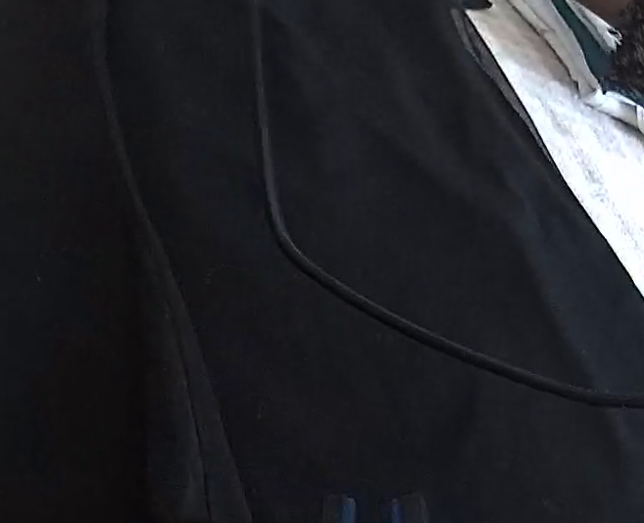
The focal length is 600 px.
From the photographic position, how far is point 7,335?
0.465 ft

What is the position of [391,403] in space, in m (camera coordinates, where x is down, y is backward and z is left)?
(0.043, -0.180, -0.021)

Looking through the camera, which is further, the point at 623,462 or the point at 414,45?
the point at 414,45

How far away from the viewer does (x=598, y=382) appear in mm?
222

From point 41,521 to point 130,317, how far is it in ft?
0.200

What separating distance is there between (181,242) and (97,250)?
2.7 cm

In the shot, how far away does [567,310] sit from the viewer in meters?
0.239

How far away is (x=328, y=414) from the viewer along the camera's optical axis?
0.550 feet

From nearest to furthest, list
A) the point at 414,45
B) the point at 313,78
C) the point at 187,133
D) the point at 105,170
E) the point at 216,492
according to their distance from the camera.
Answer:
the point at 216,492 → the point at 105,170 → the point at 187,133 → the point at 313,78 → the point at 414,45

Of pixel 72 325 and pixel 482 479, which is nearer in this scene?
pixel 72 325

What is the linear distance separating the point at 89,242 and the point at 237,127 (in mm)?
80

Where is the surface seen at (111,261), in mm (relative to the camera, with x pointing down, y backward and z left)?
(-1, -168, 61)

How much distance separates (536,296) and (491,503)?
9.7 cm

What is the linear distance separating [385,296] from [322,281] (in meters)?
0.024

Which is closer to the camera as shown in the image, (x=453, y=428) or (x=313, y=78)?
(x=453, y=428)

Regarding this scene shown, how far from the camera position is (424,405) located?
0.184m

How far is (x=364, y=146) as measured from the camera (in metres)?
0.249

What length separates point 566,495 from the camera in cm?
18.2

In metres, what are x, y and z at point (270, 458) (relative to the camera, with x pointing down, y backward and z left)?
(0.052, -0.152, 0.014)

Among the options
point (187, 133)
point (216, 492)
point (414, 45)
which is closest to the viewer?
point (216, 492)

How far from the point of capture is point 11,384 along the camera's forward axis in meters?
0.135

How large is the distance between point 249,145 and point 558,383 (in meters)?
0.146

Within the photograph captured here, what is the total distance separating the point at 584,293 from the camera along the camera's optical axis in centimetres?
25.3
